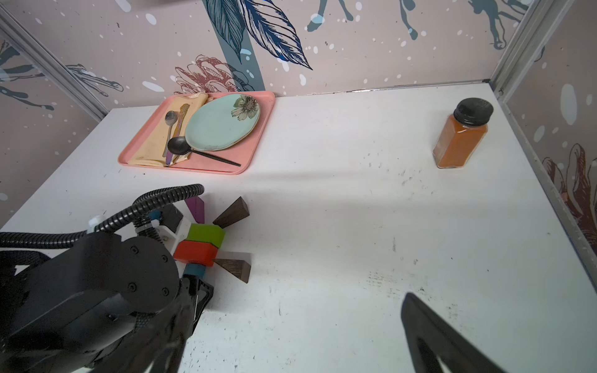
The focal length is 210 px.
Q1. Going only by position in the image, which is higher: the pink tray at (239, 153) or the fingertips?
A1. the pink tray at (239, 153)

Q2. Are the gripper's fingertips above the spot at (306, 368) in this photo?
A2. yes

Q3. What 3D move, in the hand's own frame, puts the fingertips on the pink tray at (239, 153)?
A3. left by 13.6 centimeters, down by 6.7 centimeters and forward by 39.8 centimeters

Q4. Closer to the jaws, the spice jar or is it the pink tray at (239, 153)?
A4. spice jar

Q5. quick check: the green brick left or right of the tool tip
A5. left

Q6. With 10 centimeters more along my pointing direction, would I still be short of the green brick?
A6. yes

